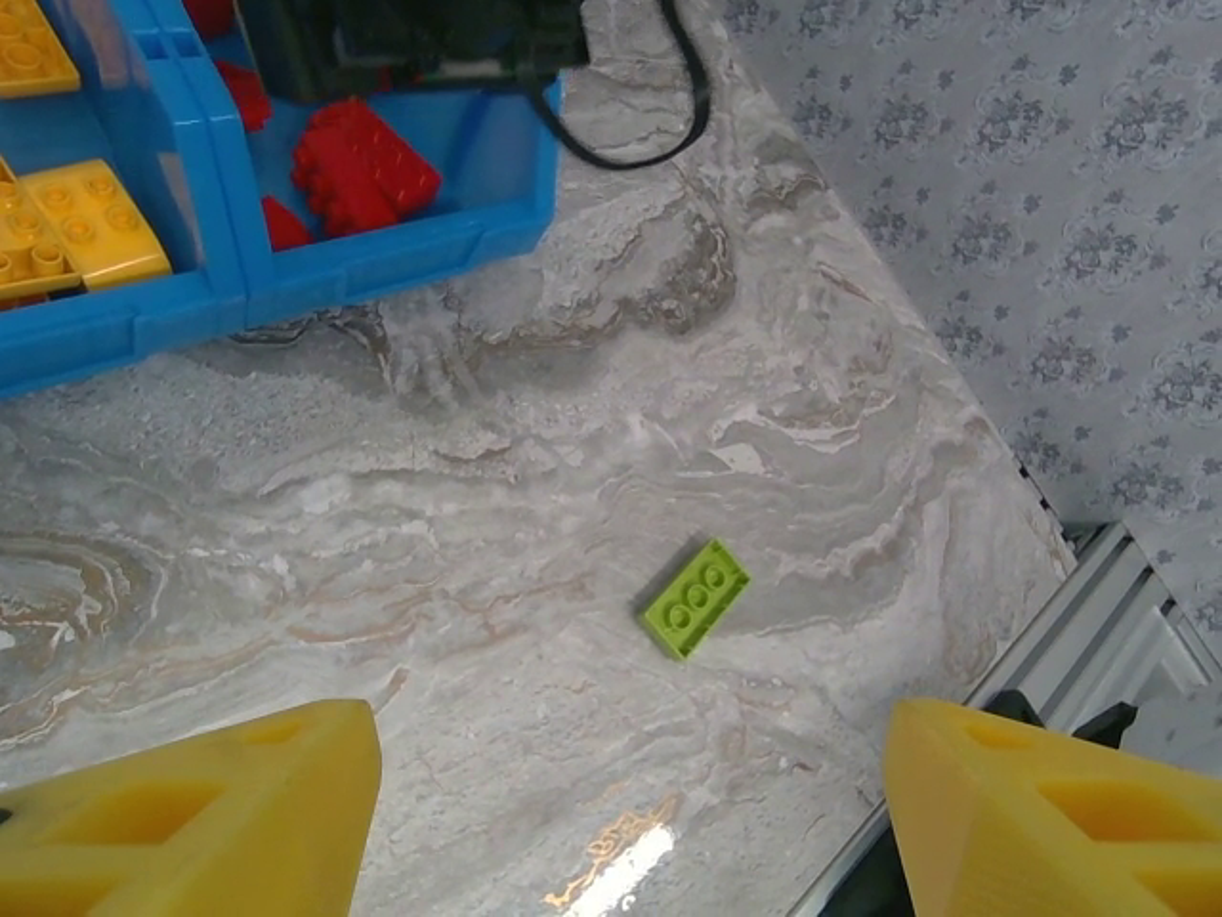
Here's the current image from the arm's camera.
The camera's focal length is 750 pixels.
Sweeping a sheet leftward across the whole view, which ends up covered first: the lime green lego at (701, 593) or the red lego at (287, 230)?
the lime green lego
From which side of the photo should a sideways-moving cover start so that the lime green lego at (701, 593) stays visible longer than the red lego at (287, 230), right or left?
left
With pixel rows counted downward from the top edge, which has the smaller row number, the lime green lego at (701, 593) or the red lego at (287, 230)?
the red lego
Compared with the lime green lego at (701, 593), does the red lego at (287, 230) have more room between it and the photo's bottom edge?
yes
